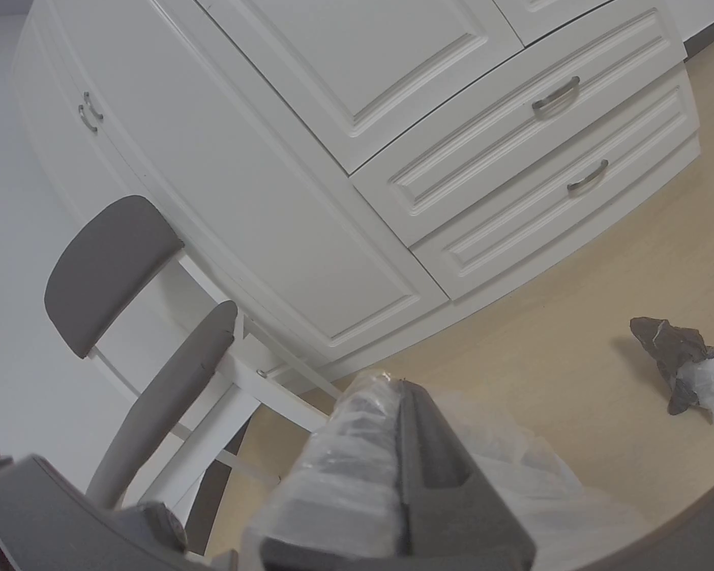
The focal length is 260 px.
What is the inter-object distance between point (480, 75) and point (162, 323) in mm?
1113

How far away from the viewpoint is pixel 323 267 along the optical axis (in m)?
0.587

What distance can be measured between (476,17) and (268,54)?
0.362 meters

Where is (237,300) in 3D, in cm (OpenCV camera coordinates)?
(-31.9, 4.5, 68.3)

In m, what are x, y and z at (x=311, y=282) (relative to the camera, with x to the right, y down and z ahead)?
(-0.105, -0.005, 0.617)

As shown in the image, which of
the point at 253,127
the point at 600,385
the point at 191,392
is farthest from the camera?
the point at 253,127

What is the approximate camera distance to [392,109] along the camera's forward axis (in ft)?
1.239

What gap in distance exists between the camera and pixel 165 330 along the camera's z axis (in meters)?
0.825

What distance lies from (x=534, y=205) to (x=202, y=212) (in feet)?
2.340

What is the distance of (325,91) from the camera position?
1.236 feet

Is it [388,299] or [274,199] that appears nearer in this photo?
[274,199]

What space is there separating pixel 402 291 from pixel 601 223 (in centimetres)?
50.0

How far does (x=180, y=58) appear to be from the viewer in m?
0.352

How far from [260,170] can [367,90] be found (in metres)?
0.252

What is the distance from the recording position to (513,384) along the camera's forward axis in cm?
43.1

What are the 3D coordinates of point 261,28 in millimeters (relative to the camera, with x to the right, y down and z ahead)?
(-184, -432, 317)

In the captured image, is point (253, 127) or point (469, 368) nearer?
point (253, 127)

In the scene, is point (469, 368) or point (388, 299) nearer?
point (469, 368)

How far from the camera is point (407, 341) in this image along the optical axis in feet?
2.319

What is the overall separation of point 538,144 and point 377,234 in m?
0.351

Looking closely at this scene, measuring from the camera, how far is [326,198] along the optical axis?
490mm

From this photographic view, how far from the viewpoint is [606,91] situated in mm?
262

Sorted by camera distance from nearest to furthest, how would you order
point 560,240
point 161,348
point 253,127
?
point 253,127
point 560,240
point 161,348
